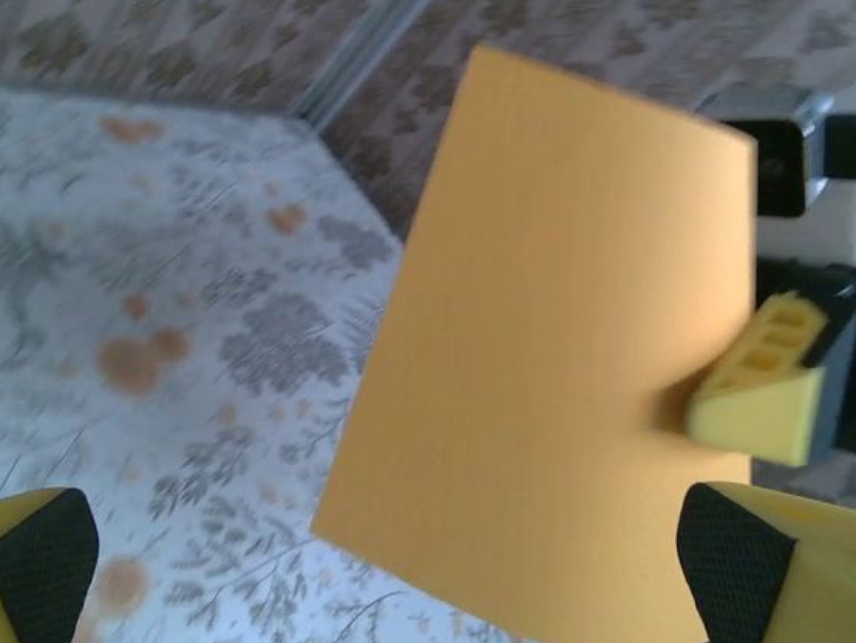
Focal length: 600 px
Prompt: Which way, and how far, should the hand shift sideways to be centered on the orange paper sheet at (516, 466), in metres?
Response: 0.045 m right

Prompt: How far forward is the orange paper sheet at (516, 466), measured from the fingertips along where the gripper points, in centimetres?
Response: 8.2 cm

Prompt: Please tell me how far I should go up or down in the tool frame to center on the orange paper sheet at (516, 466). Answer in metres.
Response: 0.064 m down

